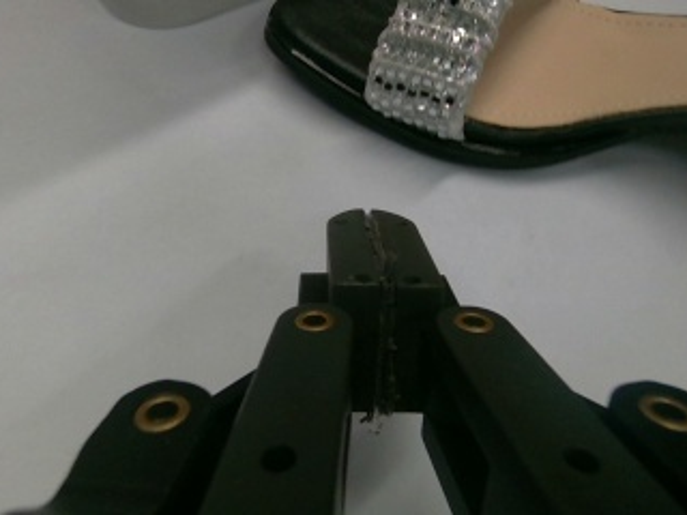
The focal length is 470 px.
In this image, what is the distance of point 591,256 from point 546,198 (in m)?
0.02

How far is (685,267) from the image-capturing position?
5.56 inches

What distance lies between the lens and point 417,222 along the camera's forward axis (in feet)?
0.45

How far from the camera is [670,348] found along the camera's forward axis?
128 millimetres

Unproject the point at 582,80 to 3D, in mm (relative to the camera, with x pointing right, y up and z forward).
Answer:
(78, 58, 153)

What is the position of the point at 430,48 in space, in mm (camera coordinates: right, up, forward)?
(25, 60, 134)

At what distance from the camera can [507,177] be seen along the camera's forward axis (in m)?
0.15

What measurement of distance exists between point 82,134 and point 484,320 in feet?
0.43

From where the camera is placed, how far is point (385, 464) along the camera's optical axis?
0.10 metres

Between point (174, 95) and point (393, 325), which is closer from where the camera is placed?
point (393, 325)

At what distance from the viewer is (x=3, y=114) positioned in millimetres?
140

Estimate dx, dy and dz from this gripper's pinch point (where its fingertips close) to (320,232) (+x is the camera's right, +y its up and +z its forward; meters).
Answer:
(-0.015, 0.009, 0.021)

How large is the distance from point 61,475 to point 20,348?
32mm

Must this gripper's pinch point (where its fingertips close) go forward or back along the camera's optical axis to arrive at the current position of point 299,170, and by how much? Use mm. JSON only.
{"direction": "forward", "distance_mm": 30}

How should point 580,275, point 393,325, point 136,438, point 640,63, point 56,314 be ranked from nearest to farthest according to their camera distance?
point 136,438
point 393,325
point 56,314
point 580,275
point 640,63

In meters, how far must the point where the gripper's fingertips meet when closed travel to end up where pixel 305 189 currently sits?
0.04

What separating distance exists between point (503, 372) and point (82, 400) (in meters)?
0.09

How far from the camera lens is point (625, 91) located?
0.15m

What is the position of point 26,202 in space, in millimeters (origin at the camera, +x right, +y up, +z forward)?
(-88, 15, 127)

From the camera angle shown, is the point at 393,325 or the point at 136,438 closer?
the point at 136,438

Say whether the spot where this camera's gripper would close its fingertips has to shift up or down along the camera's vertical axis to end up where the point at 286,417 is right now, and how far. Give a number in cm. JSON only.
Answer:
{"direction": "down", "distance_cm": 1.6}

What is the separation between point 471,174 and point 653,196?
6.2 cm

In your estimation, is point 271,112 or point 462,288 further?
point 271,112

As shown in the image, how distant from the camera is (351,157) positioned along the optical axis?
147 millimetres

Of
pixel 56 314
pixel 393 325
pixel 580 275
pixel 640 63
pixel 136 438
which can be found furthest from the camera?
pixel 640 63

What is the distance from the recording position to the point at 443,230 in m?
0.14

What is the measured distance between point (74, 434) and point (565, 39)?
188 mm
